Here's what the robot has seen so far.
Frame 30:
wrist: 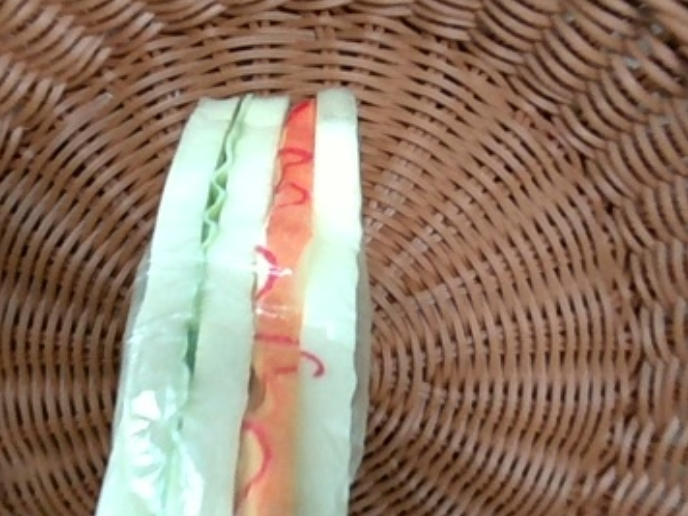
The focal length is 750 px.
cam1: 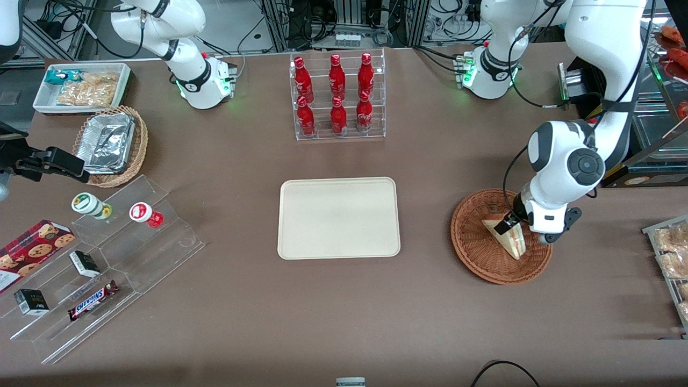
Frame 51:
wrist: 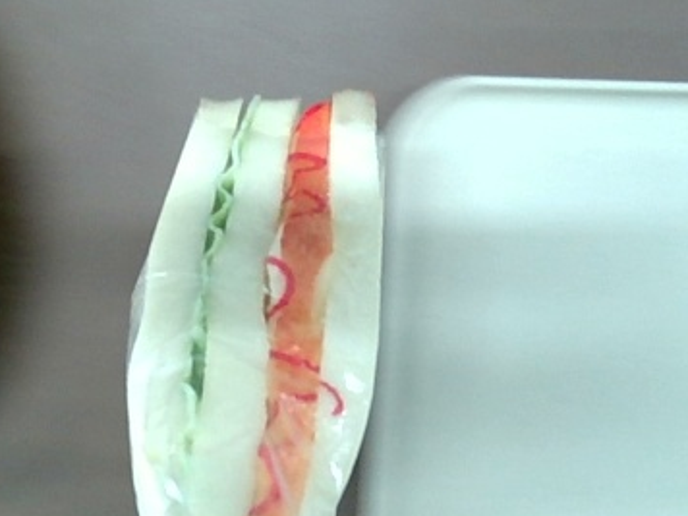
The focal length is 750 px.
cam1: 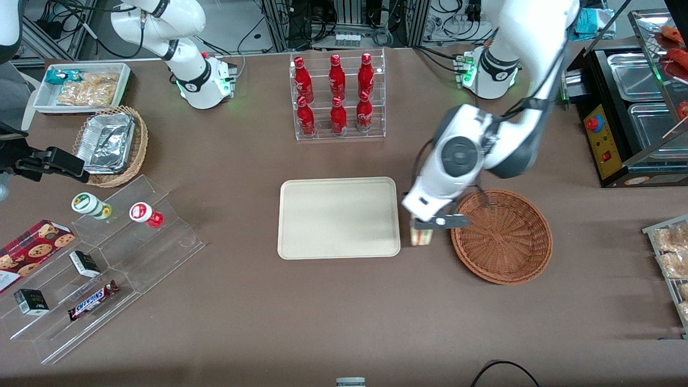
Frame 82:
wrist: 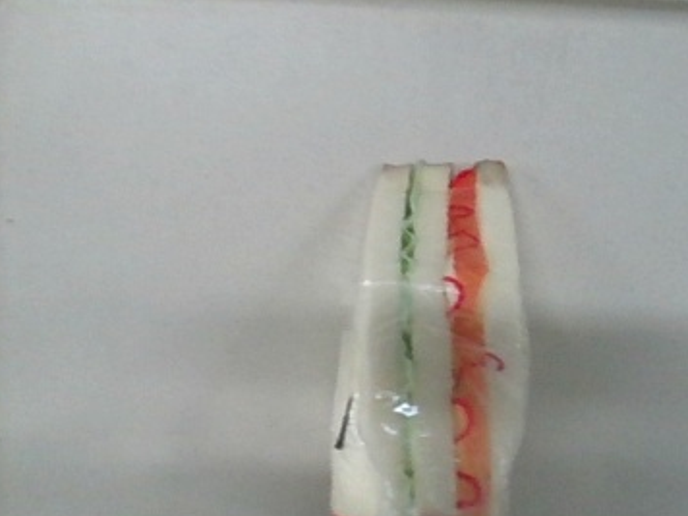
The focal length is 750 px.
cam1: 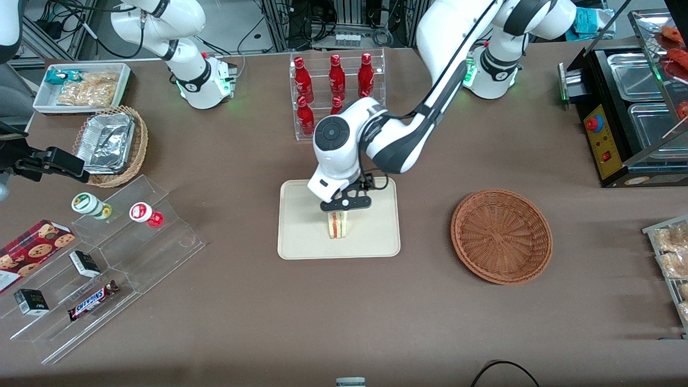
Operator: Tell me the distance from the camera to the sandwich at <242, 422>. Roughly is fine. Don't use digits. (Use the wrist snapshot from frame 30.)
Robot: fifteen centimetres
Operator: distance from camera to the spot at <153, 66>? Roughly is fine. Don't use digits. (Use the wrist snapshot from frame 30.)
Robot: twenty-three centimetres
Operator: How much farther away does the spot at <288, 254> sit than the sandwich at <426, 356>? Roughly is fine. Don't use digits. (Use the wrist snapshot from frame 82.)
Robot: seven centimetres
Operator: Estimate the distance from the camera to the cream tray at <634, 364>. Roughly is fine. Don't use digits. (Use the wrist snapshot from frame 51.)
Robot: thirty-three centimetres
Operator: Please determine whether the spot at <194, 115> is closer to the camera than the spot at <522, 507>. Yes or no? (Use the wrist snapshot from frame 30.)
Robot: yes
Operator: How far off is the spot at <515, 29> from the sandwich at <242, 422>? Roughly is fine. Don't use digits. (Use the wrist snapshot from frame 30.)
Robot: fourteen centimetres
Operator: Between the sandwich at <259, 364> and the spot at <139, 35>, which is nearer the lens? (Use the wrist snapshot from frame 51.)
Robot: the sandwich at <259, 364>
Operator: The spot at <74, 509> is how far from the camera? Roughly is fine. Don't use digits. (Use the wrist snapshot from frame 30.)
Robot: twenty-four centimetres
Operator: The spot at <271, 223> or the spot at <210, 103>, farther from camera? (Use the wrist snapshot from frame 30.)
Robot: the spot at <210, 103>
